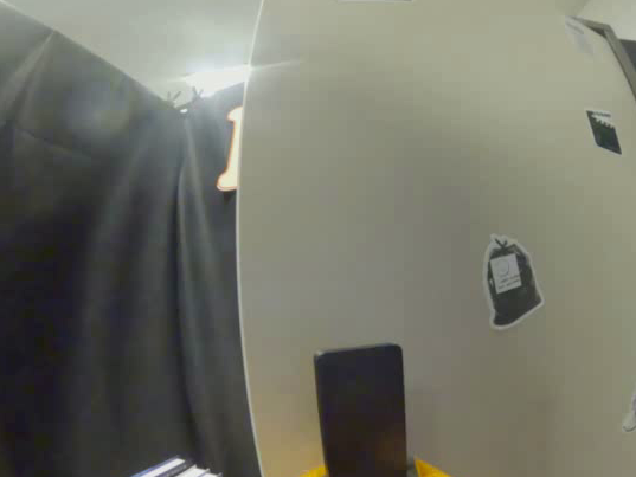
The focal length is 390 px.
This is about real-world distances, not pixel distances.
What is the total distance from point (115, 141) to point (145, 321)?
522 millimetres

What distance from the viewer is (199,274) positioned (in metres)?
0.96

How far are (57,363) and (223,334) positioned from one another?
0.41 m

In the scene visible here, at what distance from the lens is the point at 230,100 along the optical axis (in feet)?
3.77

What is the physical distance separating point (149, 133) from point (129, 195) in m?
0.24

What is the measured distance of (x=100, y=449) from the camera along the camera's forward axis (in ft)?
1.94

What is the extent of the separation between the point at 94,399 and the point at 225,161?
2.478 feet

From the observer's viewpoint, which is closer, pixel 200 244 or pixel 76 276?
pixel 76 276

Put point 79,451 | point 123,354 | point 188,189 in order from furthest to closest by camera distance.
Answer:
1. point 188,189
2. point 123,354
3. point 79,451

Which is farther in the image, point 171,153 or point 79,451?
point 171,153

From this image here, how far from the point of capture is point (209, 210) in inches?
39.67

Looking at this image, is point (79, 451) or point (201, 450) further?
point (201, 450)

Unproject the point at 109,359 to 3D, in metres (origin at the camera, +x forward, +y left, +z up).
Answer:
(0.719, 0.465, -0.268)

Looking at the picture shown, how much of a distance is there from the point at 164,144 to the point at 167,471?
3.098 ft

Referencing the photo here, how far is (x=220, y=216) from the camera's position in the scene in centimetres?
99.7

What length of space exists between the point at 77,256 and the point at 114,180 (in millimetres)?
243

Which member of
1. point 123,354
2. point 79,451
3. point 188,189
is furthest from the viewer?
point 188,189

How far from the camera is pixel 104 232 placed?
0.81 metres

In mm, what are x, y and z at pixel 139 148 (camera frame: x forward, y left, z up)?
(956, 489, 296)

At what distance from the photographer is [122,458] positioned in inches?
24.65

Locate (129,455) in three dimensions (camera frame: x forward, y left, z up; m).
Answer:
(0.649, 0.442, -0.501)

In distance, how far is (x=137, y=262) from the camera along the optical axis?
88.3 cm

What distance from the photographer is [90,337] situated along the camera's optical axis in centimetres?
69.5
